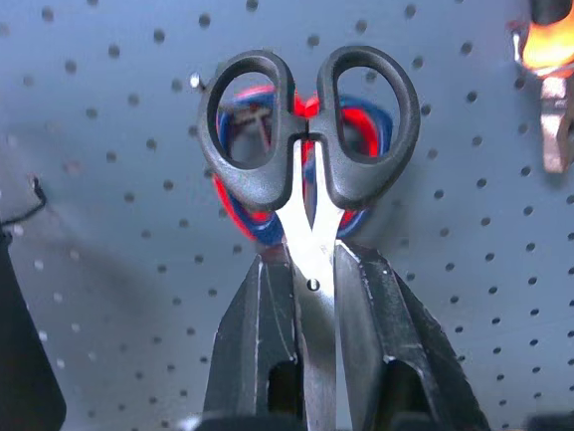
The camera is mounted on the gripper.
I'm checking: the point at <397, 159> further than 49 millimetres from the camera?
Yes.

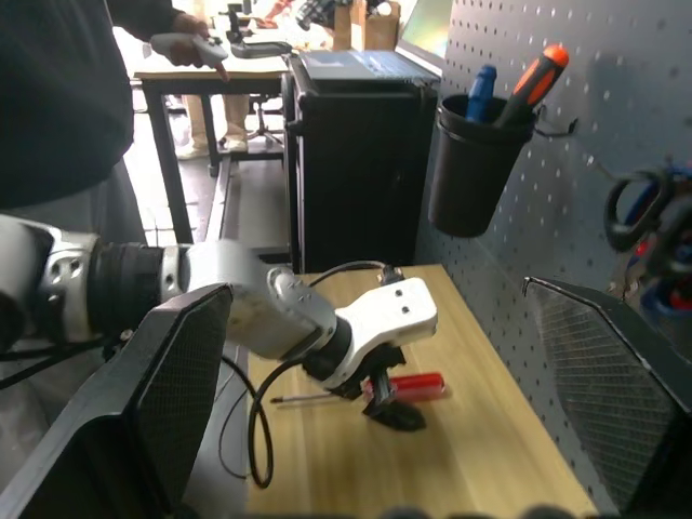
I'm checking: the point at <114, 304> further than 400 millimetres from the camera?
No.

